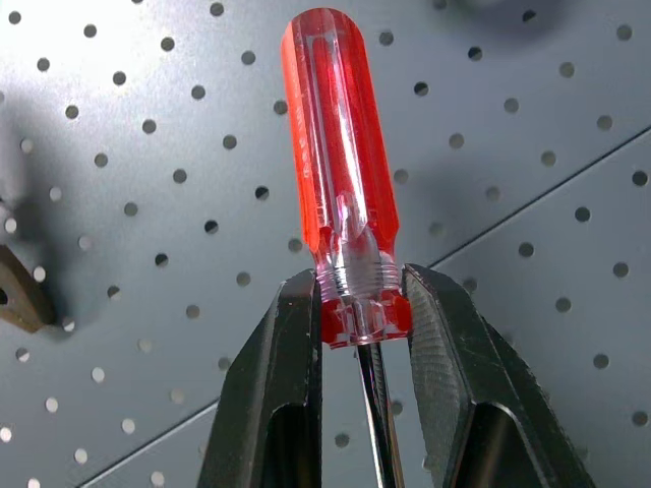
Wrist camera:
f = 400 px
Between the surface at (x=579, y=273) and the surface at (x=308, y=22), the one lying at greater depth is the surface at (x=579, y=273).
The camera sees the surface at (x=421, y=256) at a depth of 19 centimetres.
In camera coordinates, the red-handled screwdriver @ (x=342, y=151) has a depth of 10 centimetres.
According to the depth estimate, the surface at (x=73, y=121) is 21 centimetres from the camera.
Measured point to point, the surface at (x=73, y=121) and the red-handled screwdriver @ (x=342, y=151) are 17 centimetres apart.
